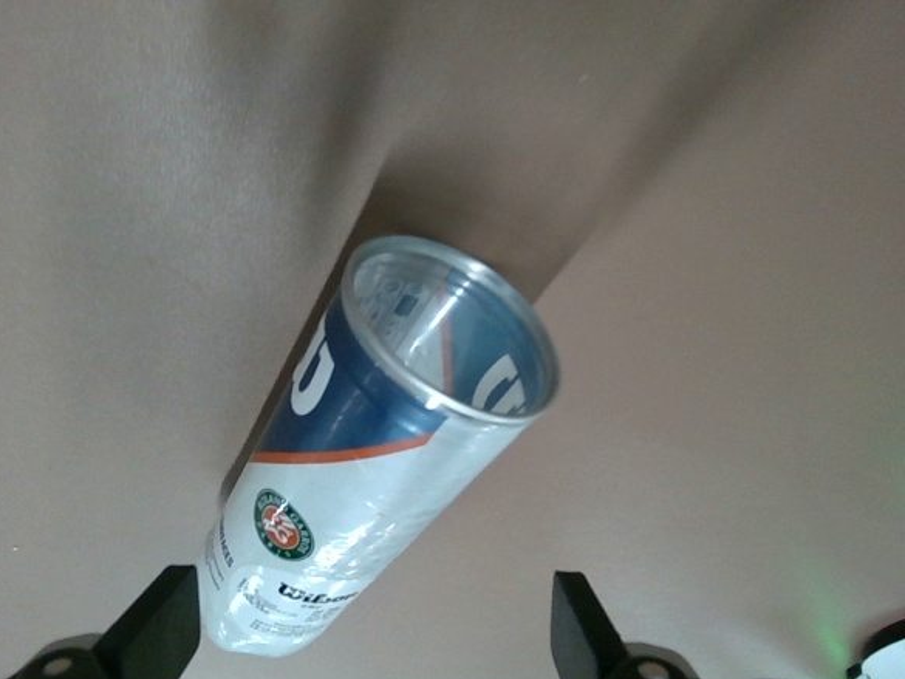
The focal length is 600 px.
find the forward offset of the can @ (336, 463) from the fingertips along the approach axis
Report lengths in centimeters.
Roughly 2.4 cm ahead of the tips.

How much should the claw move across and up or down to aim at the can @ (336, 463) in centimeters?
Roughly 1.4 cm to the left and 3.4 cm up.

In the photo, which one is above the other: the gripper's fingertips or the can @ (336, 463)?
In the photo, the can @ (336, 463) is above the gripper's fingertips.

